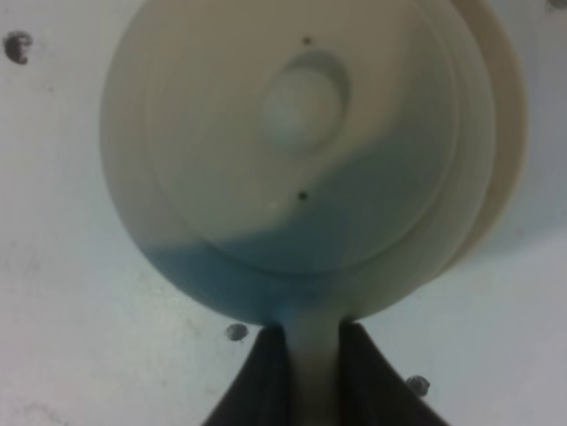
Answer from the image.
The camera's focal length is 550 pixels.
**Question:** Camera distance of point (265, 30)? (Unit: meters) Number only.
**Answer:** 0.146

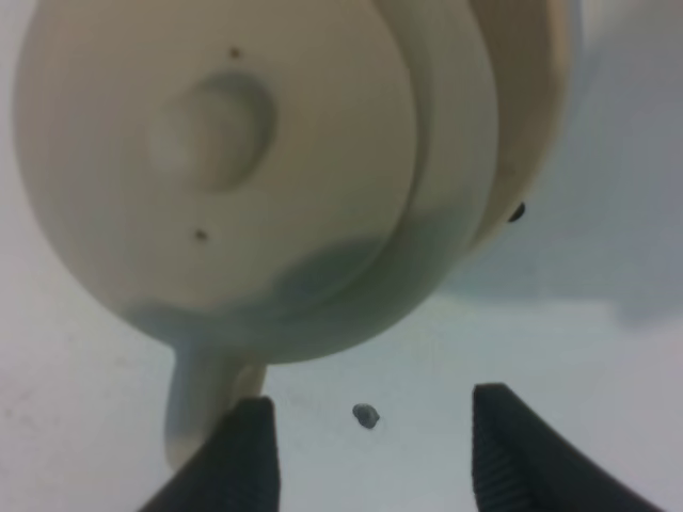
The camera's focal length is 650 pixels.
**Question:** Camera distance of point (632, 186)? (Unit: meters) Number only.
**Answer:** 0.153

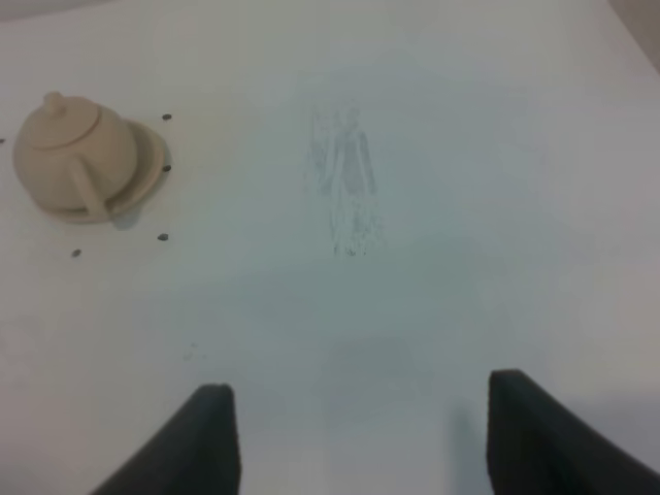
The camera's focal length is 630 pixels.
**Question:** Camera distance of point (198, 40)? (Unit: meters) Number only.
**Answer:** 0.604

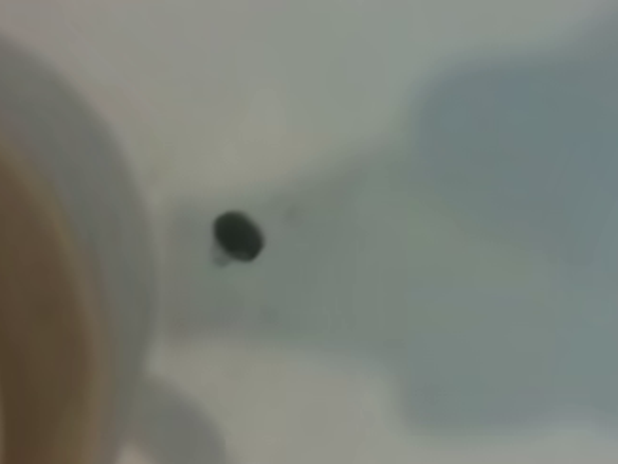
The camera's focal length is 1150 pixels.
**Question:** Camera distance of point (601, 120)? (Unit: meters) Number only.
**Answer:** 0.193

